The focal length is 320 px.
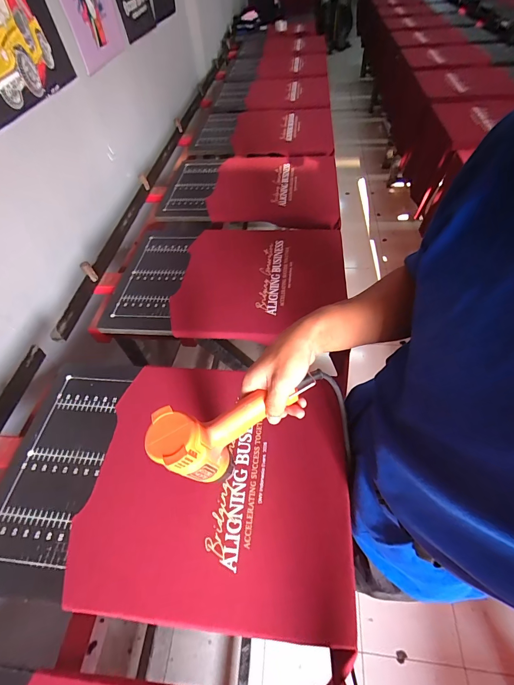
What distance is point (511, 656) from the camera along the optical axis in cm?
102.4

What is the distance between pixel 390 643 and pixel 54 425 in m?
1.261

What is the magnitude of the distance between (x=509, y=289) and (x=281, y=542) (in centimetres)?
45.8

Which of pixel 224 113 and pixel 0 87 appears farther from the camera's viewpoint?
pixel 224 113

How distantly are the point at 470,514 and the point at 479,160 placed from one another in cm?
29.0

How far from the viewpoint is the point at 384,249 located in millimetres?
2338

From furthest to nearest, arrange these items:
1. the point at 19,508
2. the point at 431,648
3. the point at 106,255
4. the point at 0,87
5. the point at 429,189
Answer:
the point at 429,189 → the point at 431,648 → the point at 106,255 → the point at 0,87 → the point at 19,508

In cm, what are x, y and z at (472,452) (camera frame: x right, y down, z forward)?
(17.8, 9.1, 26.7)

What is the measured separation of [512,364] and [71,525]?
629 mm

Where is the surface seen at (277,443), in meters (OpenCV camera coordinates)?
(0.036, 0.179, 0.569)

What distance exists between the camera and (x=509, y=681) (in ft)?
3.272

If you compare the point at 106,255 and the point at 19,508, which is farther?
the point at 106,255

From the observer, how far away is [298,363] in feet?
1.226

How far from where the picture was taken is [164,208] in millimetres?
1119

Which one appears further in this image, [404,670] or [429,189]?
[429,189]

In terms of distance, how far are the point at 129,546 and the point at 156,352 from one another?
4.370 ft

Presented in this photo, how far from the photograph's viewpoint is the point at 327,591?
45.8cm

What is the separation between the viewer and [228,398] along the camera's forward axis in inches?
25.88

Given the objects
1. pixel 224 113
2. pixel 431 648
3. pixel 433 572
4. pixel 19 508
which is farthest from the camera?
pixel 224 113

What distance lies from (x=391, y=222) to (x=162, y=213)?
209.4 centimetres

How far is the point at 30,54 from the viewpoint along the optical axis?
0.781 m

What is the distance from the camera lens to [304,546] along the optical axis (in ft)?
1.620

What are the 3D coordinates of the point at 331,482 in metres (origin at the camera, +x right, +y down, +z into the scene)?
(0.126, 0.235, 0.542)
